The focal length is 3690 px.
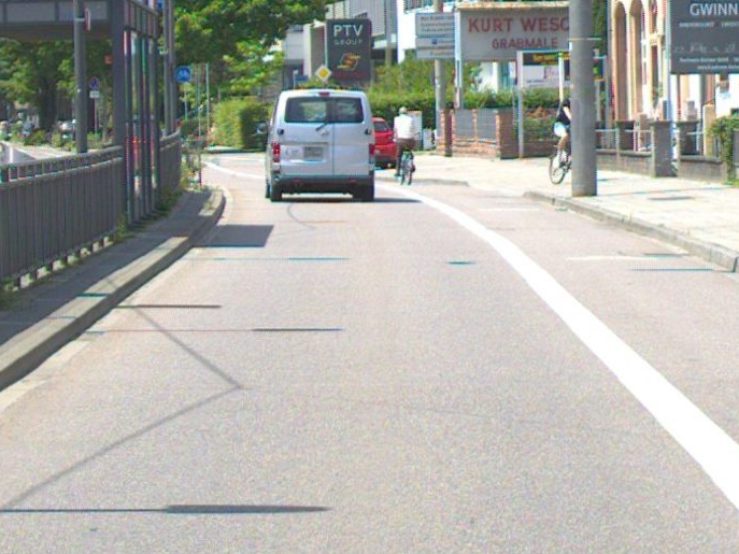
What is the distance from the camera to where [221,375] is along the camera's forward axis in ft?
70.4

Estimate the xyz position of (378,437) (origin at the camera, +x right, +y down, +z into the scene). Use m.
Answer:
(0.04, 0.74, 17.17)

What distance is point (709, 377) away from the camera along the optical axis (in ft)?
70.5

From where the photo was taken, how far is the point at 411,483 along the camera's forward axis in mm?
14922

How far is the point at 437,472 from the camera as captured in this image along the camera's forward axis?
598 inches

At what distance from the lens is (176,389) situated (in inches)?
799

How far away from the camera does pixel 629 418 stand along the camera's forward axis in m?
18.4

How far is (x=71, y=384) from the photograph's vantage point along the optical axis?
20.4 m

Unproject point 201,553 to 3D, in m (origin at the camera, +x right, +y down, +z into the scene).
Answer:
(-0.57, 0.93, 12.52)

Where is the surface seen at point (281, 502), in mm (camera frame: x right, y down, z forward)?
(-335, 851, 14065)

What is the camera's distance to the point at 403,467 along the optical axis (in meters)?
15.6

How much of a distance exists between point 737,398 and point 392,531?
6789 millimetres

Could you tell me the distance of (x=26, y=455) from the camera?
52.3ft
